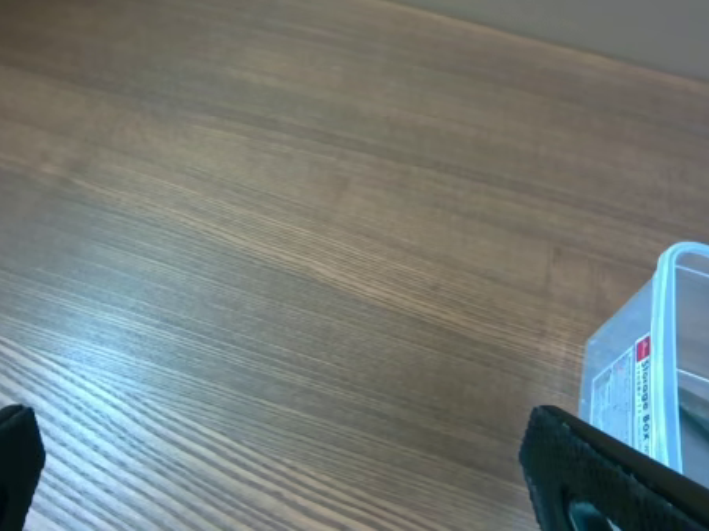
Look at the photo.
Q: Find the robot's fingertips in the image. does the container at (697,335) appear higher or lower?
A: higher
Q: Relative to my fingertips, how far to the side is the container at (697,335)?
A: right by 26.6 cm
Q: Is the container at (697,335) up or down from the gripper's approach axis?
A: down
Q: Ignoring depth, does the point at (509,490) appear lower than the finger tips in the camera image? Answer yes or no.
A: yes
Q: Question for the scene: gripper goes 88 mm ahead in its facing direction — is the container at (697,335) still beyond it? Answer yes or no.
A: yes
